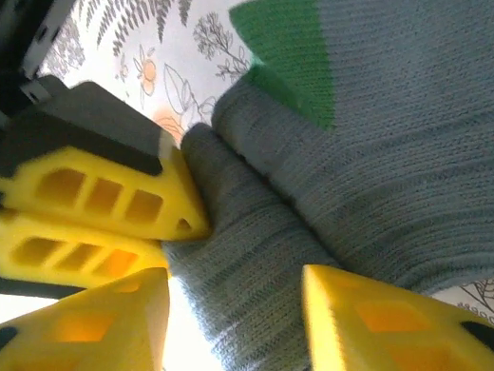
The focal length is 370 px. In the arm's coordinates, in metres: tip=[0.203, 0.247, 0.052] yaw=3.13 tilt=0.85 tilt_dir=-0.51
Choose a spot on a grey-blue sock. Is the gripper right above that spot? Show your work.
Grey-blue sock: at (371, 133)
Where the gripper would land: (249, 277)
Gap right in the image ~ 0.025 m
Gap up in the image ~ 0.037 m
Image right, in the arm's axes = (cos(yaw), sin(yaw)) = (cos(3.13), sin(3.13)) = (-1.000, 0.012)
Image up, in the arm's axes = (-sin(yaw), cos(yaw)) = (-0.012, -1.000)
Move = gap right * image right + gap up * image up = 0.025 * (-1.000, 0.012) + 0.037 * (-0.012, -1.000) = (-0.025, -0.037) m
Goal = tip + move = (0.203, 0.247) + (-0.025, -0.037) = (0.178, 0.210) m
Distance to move = sqrt((-0.025)**2 + (-0.037)**2) = 0.045 m
Lined up (within 0.02 m)? 0.045 >= 0.02, so no
